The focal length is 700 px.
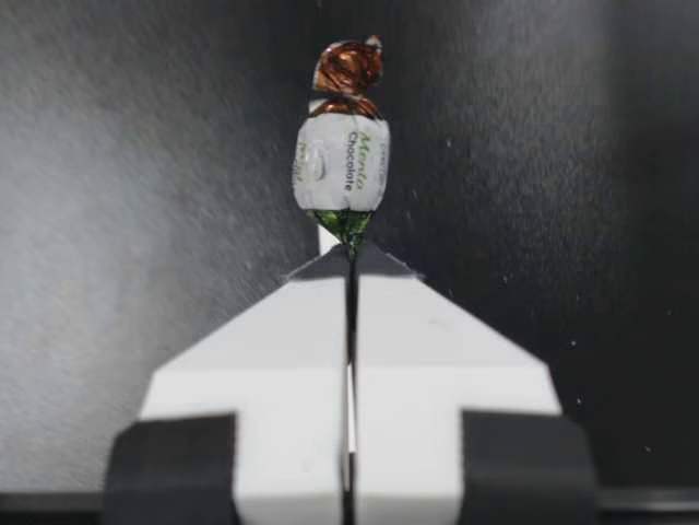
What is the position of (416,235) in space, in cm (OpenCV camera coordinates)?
(3.0, -1.6, 29.6)

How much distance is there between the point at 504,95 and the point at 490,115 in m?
0.01

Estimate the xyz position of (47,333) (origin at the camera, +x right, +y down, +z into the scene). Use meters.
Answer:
(-0.128, 0.026, 0.299)

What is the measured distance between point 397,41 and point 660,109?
11.8cm

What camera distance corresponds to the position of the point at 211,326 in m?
0.29

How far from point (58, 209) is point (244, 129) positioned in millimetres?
89

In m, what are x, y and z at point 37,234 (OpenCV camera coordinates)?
(-0.135, -0.017, 0.304)

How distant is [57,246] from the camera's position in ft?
0.99

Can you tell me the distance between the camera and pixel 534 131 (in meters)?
0.30

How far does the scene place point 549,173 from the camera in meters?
0.30

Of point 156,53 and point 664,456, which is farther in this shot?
point 156,53

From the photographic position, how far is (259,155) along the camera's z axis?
304 millimetres

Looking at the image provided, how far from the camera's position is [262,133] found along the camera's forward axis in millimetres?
305

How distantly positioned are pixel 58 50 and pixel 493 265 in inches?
8.51

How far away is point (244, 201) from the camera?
11.88 inches

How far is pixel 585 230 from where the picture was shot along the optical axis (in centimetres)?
29.4

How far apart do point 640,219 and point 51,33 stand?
27.3cm

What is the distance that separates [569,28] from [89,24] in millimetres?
215

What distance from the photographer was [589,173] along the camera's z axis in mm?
297
